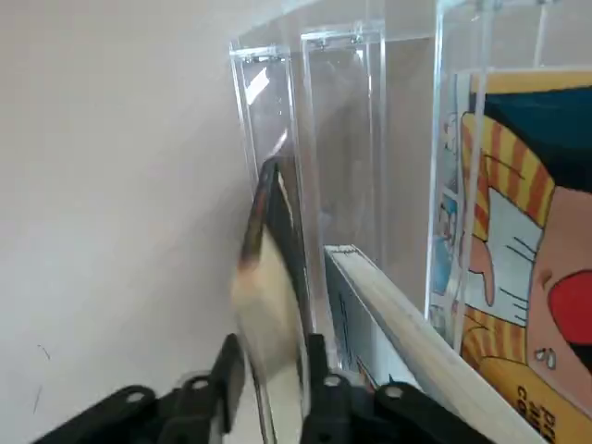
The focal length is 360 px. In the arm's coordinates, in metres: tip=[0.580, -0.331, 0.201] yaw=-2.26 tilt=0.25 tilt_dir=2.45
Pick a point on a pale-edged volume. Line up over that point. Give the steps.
Pale-edged volume: at (406, 325)
Where the gripper would land: (277, 348)
Gap right in the picture ~ 0.060 m
Gap up in the picture ~ 0.001 m
Picture right, in the arm's axes = (cos(yaw), sin(yaw)) = (cos(-2.26), sin(-2.26)) = (-0.636, -0.772)
Picture up, in the arm's axes = (-sin(yaw), cos(yaw)) = (0.772, -0.636)
Move = gap right * picture right + gap up * picture up = 0.060 * (-0.636, -0.772) + 0.001 * (0.772, -0.636) = (-0.037, -0.047) m
Target = tip + move = (0.580, -0.331) + (-0.037, -0.047) = (0.543, -0.378) m
Length of the move = sqrt((-0.037)**2 + (-0.047)**2) = 0.060 m
Lined up to begin with (within 0.02 m)? 0.060 >= 0.02, so no
